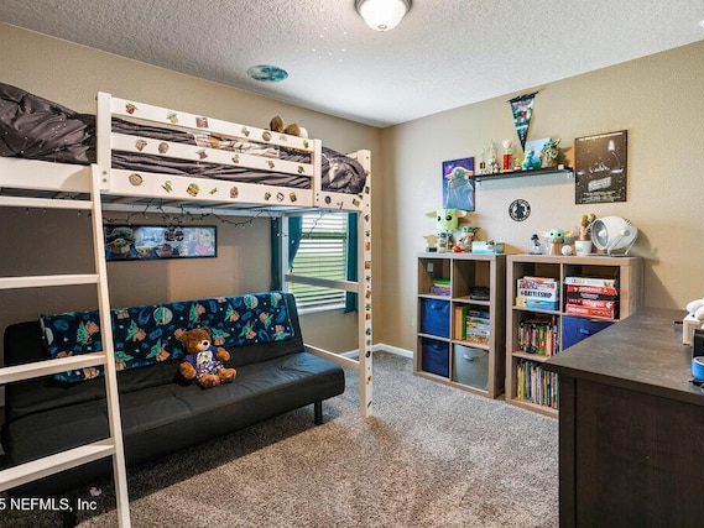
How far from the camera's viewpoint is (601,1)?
2007mm

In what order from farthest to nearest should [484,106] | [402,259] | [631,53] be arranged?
[402,259], [484,106], [631,53]

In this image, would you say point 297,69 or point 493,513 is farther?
point 297,69

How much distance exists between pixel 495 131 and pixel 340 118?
4.98ft

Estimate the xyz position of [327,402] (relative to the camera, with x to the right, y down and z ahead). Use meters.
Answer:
(-0.19, 1.10, 3.08)

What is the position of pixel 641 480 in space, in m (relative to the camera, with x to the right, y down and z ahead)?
(0.82, 0.61, 1.09)

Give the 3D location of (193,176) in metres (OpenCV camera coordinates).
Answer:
(-0.79, -0.44, 1.95)

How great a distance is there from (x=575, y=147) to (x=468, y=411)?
2169 millimetres

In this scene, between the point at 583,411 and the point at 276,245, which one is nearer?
the point at 583,411

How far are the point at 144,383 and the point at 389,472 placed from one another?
1.56m

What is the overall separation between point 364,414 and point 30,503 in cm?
185

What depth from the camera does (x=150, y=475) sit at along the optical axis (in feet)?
6.96

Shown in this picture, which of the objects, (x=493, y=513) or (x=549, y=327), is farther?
(x=549, y=327)

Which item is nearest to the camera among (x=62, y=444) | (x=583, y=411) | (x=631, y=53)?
(x=583, y=411)

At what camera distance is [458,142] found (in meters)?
3.68

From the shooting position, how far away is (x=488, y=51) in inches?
100

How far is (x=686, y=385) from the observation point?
104 centimetres

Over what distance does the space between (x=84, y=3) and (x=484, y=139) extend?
2978 millimetres

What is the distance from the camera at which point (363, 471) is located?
84.7 inches

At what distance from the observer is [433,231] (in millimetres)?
3951

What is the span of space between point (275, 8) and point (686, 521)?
2.65 m

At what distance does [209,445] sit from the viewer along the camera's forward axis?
2442mm

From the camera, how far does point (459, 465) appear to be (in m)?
2.21
